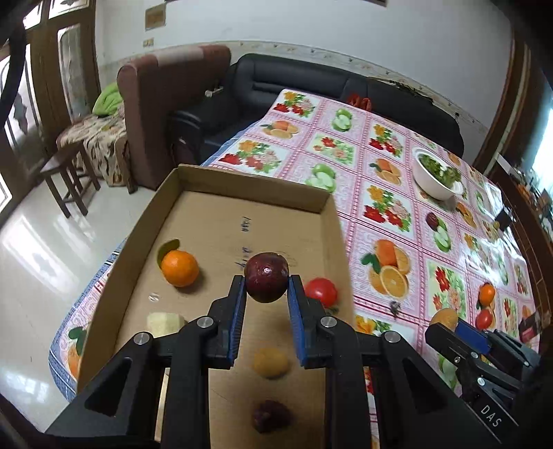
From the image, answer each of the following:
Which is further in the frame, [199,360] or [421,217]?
[421,217]

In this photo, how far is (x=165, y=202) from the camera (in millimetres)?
235

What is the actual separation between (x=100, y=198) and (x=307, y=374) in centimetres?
180.2

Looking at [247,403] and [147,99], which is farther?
[147,99]

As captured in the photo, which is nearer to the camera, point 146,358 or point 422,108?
point 146,358

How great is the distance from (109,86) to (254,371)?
271.6 cm

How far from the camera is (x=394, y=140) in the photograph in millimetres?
437

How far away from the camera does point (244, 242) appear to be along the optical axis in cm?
23.1

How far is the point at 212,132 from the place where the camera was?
114.3 cm

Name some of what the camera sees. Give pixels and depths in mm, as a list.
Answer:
- shallow cardboard tray (249, 181): 259 mm
- red tomato (321, 292): 176 mm
- yellow-brown fruit (270, 363): 134 mm
- brown armchair (162, 104): 1017 mm
- dark red round fruit (266, 278): 111 mm
- black sofa (328, 83): 1152 mm

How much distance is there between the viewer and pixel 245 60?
1233mm

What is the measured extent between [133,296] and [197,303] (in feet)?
0.217

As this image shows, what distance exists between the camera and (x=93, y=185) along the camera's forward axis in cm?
137.3

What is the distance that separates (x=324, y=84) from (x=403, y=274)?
139.8 cm

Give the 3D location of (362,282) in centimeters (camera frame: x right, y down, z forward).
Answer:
(11.1, 6.4, 22.1)

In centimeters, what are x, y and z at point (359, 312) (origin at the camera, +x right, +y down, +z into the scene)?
(9.8, 9.1, 19.7)

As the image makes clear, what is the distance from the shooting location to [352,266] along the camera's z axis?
23.5 cm

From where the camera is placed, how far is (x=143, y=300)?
0.170 metres
